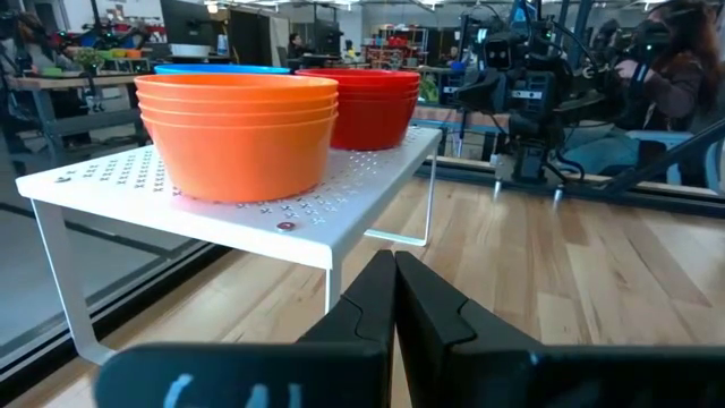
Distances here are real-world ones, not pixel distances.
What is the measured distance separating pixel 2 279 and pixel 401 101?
2.33m

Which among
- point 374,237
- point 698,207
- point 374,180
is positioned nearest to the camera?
point 374,180

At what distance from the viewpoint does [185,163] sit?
8.09 inches

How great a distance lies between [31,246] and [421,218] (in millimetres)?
2472

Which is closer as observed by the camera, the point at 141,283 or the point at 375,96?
the point at 375,96

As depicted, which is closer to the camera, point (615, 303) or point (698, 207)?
point (615, 303)

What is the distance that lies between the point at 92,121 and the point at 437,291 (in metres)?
3.77

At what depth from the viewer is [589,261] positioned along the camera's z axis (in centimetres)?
47.7

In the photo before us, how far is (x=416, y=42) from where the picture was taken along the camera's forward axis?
4.15 meters

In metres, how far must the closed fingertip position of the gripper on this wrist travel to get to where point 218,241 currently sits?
0.12

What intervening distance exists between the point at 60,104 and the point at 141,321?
11.618ft

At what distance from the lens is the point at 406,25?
4064 millimetres

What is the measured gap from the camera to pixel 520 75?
21.20 inches

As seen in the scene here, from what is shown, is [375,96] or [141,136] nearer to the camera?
[375,96]

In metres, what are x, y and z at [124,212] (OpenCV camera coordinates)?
(-0.142, 0.003, 0.214)

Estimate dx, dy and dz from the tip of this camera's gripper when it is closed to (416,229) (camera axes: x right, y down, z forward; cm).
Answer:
(6.6, 1.5, 44.1)

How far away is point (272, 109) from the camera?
0.19 meters

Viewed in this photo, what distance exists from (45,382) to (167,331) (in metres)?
0.09

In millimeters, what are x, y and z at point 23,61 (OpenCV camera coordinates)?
(-2700, -1146, 2869)

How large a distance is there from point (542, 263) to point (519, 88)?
0.836 ft

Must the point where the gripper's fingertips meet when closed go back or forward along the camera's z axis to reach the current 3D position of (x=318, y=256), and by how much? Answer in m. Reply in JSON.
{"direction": "forward", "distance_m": 0.065}

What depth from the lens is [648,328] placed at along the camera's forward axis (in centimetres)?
35.8

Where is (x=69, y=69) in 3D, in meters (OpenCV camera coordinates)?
(-2.390, -1.110, 2.931)

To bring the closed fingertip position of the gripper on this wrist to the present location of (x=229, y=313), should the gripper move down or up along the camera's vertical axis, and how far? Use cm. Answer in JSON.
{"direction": "down", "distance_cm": 8.6}

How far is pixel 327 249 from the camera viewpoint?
6.78 inches

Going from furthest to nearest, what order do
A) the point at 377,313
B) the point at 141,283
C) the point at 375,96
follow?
the point at 141,283 → the point at 375,96 → the point at 377,313

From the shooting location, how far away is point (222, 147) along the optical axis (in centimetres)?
19.4
